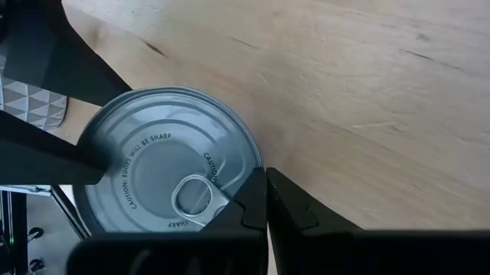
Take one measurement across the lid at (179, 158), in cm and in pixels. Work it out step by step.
Physical size ~ 6.5 cm
Edge pixels: (109, 160), (259, 157)
Size in the image = sqrt((259 - 109)**2 + (160 - 157)**2) = 150 px
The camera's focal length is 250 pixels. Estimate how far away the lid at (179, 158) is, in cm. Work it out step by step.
Distance from the camera = focal length * physical size / size in the image = 250 * 6.5 / 150 = 10.8 cm
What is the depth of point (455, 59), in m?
0.084
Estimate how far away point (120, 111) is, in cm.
10.4
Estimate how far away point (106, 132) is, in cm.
10.5
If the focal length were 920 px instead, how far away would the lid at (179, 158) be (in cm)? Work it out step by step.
Distance from the camera = focal length * physical size / size in the image = 920 * 6.5 / 150 = 39.9 cm
